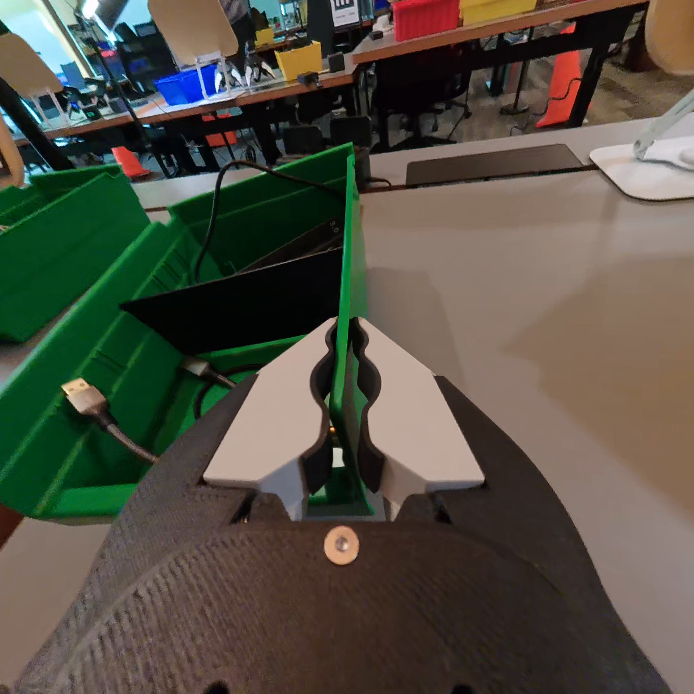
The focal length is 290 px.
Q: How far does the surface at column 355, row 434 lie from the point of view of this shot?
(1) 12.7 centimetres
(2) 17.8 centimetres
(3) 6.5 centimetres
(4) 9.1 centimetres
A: 1
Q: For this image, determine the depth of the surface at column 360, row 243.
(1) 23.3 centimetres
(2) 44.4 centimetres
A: 1
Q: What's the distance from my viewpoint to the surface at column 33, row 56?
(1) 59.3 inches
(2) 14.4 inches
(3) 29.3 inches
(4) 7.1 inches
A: 1
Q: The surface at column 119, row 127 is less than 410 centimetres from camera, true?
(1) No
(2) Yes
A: 2
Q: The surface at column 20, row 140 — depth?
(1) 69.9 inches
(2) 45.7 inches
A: 1
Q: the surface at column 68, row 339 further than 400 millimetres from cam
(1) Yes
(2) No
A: 2
